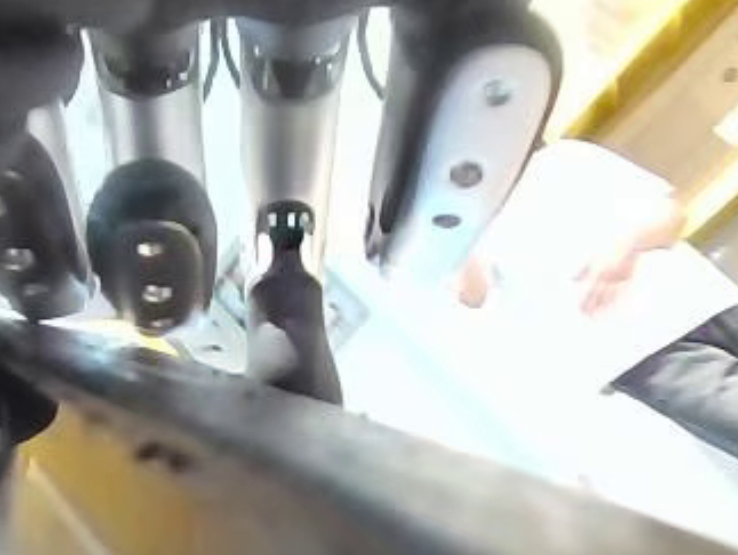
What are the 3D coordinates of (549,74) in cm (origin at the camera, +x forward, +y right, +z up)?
(10.0, 2.2, 2.6)

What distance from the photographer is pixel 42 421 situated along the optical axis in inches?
3.46

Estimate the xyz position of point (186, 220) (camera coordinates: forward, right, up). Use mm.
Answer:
(113, -30, 10)

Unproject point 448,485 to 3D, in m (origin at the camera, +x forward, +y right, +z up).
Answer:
(0.061, 0.007, -0.018)

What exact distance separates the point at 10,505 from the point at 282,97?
4.35 inches

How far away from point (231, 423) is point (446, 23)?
48 mm

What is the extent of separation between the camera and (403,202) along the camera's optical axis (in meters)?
0.153

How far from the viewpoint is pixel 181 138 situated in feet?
0.394

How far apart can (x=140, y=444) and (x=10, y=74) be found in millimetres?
44

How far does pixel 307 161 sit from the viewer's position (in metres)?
0.138

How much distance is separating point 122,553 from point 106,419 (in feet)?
0.162

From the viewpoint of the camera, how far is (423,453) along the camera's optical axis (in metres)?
0.066

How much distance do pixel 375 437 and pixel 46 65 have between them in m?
0.045

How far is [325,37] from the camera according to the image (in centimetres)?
11.8

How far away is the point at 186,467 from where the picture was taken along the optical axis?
2.82 inches

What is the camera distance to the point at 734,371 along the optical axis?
1358mm

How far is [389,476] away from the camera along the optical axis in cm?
6.2

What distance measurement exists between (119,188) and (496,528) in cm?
8.3
